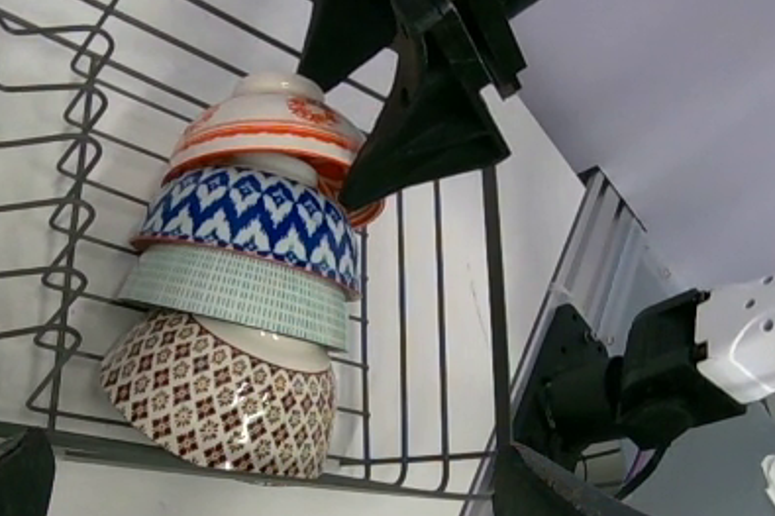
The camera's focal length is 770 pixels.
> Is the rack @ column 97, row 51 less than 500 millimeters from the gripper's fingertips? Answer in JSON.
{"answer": true}
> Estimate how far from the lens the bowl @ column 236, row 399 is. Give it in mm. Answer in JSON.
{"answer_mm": 316}
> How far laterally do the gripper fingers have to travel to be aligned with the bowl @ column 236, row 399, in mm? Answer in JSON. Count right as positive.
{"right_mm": -22}
